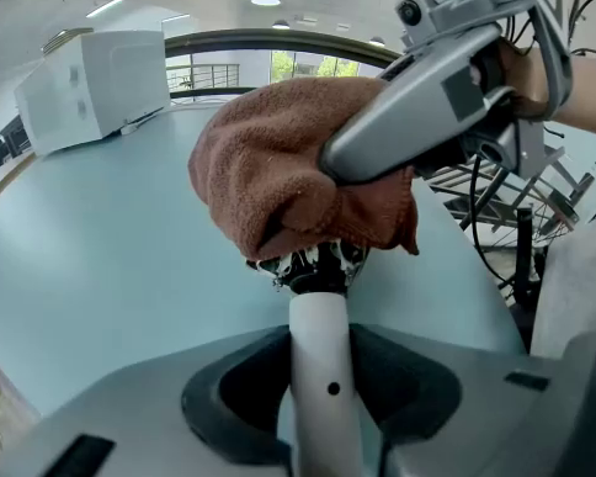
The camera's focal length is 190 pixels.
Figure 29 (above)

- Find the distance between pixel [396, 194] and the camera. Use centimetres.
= 9.8
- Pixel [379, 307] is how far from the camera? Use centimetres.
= 12.4
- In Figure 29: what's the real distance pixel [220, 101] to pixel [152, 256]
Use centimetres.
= 65.5
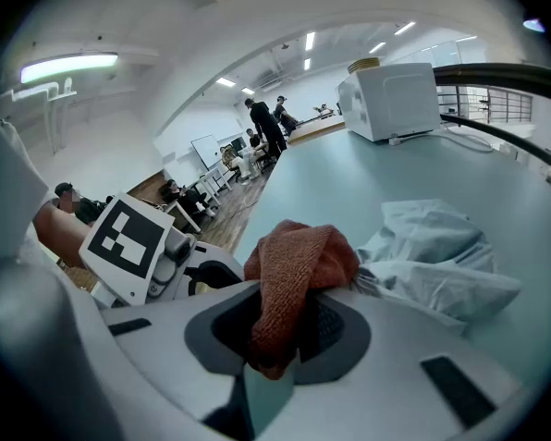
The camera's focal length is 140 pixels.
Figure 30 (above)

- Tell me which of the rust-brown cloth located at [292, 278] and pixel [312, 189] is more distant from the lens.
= pixel [312, 189]
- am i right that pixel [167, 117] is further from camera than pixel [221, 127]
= Nope
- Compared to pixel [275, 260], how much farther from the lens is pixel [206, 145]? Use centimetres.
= 348.6
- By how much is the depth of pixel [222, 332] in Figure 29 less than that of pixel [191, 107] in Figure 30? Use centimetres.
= 316.1
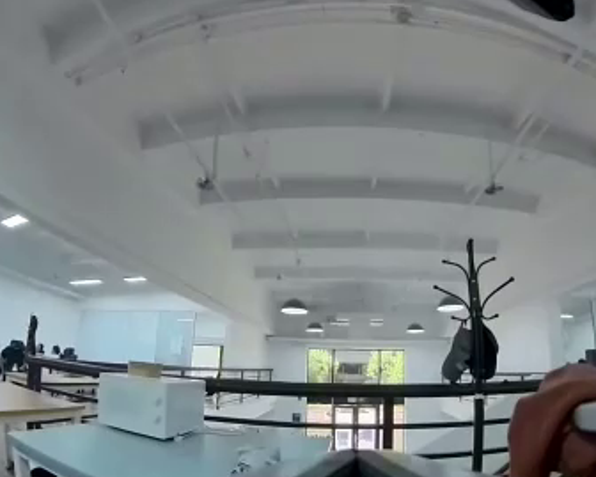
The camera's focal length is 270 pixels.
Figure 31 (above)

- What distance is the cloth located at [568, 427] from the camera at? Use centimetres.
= 11.7
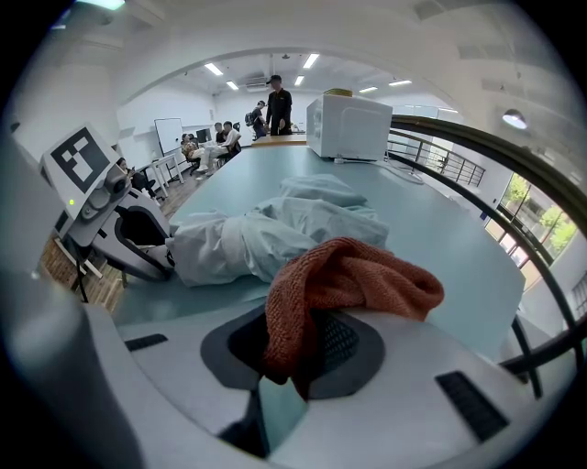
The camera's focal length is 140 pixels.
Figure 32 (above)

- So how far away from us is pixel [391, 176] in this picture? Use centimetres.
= 41.8
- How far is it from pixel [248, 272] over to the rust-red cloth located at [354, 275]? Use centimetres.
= 9.4
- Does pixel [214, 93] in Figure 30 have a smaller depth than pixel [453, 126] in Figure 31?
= Nope
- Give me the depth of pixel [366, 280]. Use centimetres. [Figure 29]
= 13.9
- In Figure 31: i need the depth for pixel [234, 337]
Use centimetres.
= 559.7
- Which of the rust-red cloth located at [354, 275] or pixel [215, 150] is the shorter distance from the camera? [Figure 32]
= rust-red cloth located at [354, 275]
